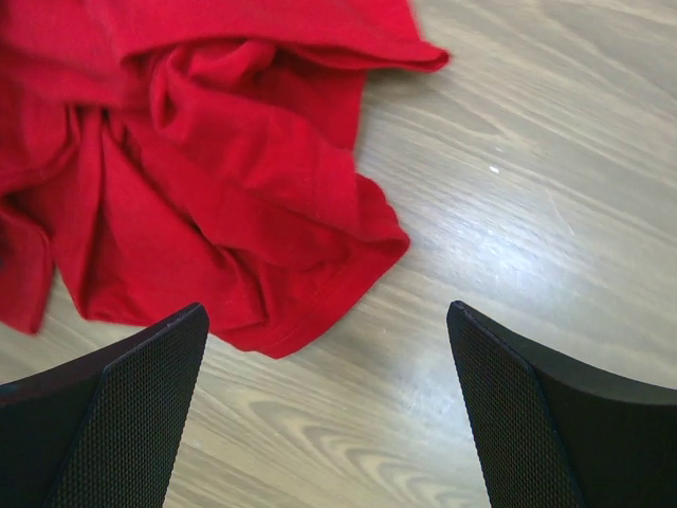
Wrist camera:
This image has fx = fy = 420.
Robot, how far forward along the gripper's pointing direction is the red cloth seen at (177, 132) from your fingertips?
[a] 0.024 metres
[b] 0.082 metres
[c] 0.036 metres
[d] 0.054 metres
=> d
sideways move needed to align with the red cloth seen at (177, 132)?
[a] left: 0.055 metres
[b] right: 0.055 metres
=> a
